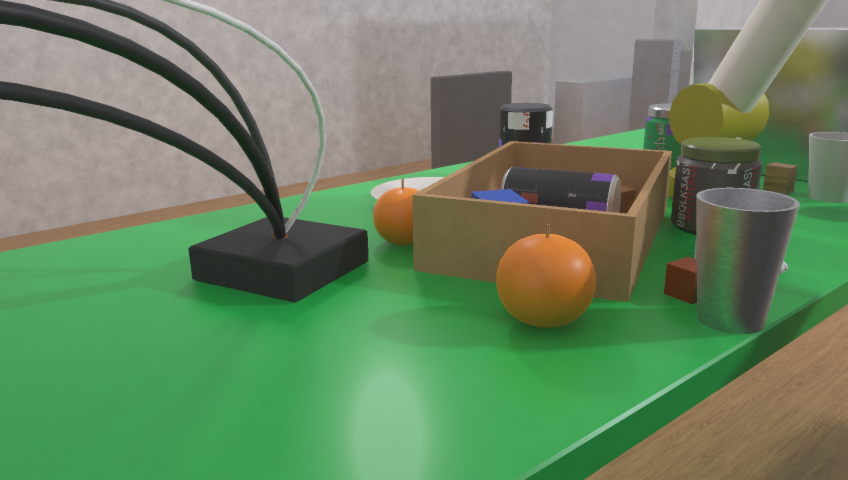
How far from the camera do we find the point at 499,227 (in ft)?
1.98

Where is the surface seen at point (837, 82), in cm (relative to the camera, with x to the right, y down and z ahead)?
(53.8, -20.5, 88.7)

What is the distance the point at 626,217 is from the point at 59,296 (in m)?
0.50

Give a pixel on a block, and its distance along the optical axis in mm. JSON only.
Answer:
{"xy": [682, 280], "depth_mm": 572}

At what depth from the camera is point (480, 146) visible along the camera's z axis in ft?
11.41

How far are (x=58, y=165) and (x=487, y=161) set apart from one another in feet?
8.73

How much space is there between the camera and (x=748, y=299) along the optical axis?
1.650ft

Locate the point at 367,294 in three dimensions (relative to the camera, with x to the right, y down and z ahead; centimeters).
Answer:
(-5.0, 4.8, 60.0)

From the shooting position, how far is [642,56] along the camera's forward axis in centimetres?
207.5

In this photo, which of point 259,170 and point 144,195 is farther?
point 144,195

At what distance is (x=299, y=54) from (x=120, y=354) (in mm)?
3197

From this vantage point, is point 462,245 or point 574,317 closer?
point 574,317

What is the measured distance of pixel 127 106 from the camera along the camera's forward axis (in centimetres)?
301.3

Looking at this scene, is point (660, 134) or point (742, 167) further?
point (660, 134)

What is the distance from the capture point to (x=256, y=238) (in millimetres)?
645

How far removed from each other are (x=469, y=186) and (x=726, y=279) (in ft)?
1.02

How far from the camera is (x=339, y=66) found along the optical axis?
3.67 metres

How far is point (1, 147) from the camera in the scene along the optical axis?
8.983 ft
